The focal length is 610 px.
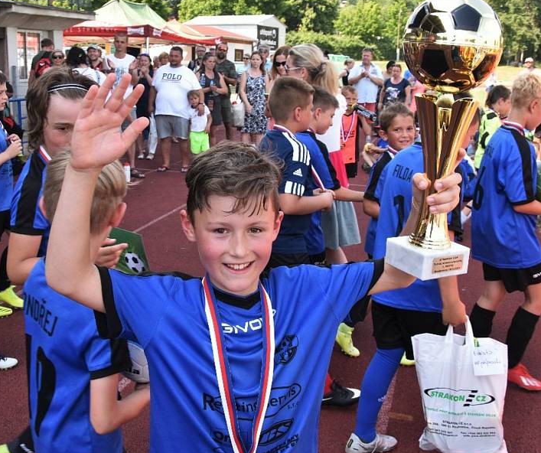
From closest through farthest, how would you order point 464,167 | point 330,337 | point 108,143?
1. point 108,143
2. point 330,337
3. point 464,167

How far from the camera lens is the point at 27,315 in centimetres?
201

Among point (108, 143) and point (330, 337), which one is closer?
point (108, 143)

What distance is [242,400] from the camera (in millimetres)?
1578

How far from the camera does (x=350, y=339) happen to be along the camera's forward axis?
4617 mm

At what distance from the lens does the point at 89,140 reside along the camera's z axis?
137 cm

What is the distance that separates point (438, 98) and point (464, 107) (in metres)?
0.10

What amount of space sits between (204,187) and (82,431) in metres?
0.92

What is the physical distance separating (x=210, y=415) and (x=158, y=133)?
33.1 ft

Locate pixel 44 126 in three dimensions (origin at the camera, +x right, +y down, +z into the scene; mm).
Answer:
(-1000, -442, 2700)

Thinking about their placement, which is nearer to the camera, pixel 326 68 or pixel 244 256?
pixel 244 256

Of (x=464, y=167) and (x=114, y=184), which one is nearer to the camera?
(x=114, y=184)

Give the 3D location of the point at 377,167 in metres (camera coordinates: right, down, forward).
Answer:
(0.72, -0.40, 4.13)

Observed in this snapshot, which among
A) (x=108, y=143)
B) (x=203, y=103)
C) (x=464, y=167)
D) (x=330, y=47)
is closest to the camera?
(x=108, y=143)

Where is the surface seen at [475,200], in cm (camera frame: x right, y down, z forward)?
(140, -18, 421)

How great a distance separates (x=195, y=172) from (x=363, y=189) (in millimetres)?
9234

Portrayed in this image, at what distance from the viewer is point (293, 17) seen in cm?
6960

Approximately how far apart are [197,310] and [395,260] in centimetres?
57

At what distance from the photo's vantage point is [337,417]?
3838 mm

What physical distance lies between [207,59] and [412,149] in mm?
9509

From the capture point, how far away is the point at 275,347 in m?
1.63

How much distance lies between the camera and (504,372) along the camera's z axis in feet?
9.71

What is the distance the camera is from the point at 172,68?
35.7 feet
